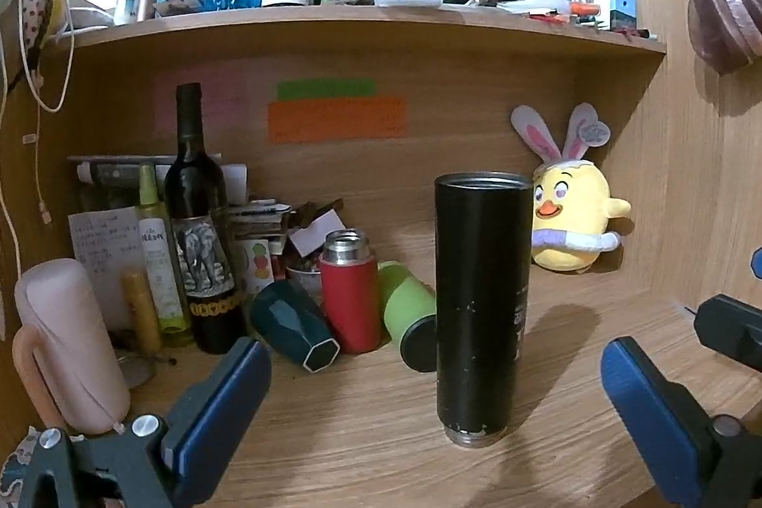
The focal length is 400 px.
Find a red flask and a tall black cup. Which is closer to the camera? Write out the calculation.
Red flask: at (348, 266), depth ≈ 38.0 cm
Tall black cup: at (482, 210), depth ≈ 22.5 cm
Depths: 22.5 < 38.0
Closer: tall black cup
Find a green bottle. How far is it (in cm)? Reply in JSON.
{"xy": [153, 222], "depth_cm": 35.3}
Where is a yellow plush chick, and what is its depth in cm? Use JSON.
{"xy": [575, 204], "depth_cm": 56.8}
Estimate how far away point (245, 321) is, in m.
0.42
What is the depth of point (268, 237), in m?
0.47
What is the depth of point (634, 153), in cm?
56.1
